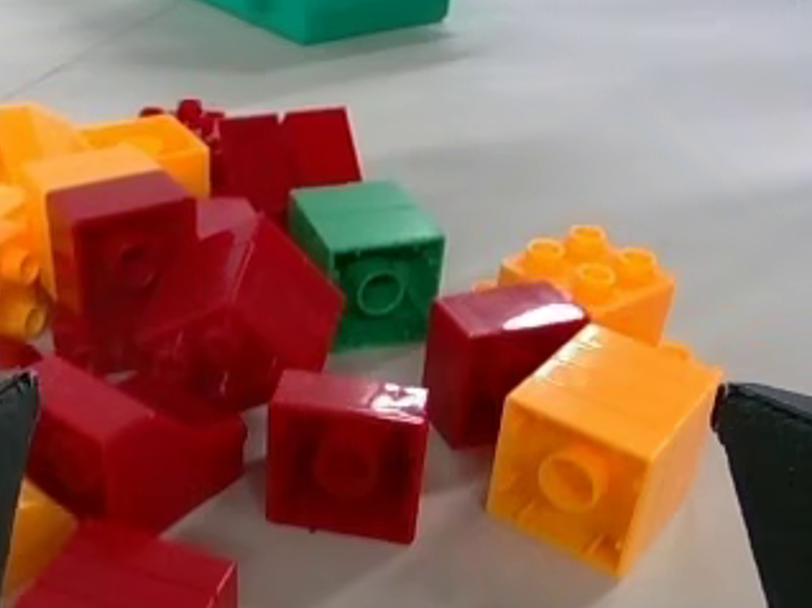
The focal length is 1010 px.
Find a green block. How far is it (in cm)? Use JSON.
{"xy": [376, 243], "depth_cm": 24.1}
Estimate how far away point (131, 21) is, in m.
0.529
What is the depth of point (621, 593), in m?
0.186
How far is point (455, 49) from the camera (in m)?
0.489
